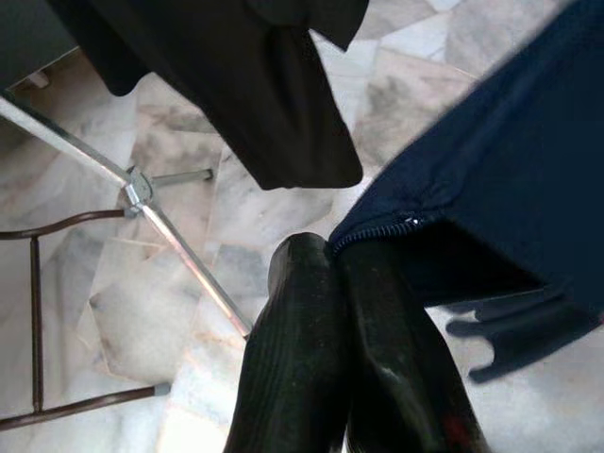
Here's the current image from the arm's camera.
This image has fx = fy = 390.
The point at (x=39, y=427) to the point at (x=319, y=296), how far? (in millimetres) Somewhere around 1079 mm.
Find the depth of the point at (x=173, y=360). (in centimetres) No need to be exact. Looks like 81 cm.
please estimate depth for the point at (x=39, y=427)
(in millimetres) 846 mm, roughly.
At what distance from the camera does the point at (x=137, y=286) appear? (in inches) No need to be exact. It's 36 in away.
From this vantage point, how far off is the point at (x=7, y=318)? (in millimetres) It's roughly 998 mm from the lens.
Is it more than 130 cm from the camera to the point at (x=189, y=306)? No.
